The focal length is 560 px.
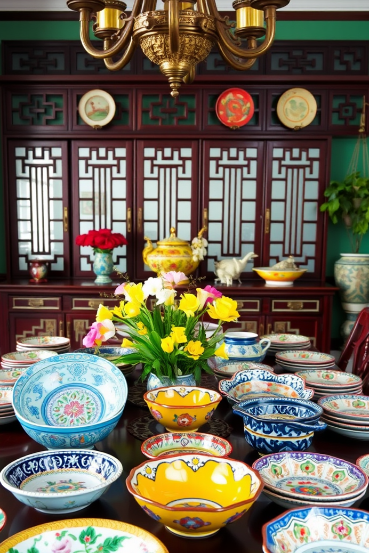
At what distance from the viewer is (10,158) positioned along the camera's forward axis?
4099 mm

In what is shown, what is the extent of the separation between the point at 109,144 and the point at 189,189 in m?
0.66

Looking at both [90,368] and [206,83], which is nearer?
[90,368]

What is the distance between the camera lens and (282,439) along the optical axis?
46.6 inches

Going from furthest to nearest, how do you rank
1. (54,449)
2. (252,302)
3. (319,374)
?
1. (252,302)
2. (319,374)
3. (54,449)

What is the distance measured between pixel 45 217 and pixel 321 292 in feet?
6.81

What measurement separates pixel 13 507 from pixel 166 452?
32 cm

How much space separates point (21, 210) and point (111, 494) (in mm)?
3435

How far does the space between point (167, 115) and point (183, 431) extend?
312 centimetres

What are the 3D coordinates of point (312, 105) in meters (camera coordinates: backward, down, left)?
(-4.05, -1.20, -0.89)

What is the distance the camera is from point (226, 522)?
34.0 inches

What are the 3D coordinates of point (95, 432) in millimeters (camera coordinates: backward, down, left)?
(-1204, 341, 194)

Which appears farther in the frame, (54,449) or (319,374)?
(319,374)

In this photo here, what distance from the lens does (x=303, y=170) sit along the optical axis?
414 cm

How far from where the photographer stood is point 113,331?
1492mm

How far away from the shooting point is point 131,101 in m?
4.02

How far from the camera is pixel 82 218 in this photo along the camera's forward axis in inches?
165

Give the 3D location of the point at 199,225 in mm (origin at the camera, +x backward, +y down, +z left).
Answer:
(-4167, -376, -110)

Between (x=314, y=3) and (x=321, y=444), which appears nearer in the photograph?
(x=321, y=444)

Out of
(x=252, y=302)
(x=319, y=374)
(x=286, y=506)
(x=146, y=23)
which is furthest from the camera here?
(x=252, y=302)

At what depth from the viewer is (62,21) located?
4.18 m

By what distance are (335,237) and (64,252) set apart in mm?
2064

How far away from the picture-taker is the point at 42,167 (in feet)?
13.6
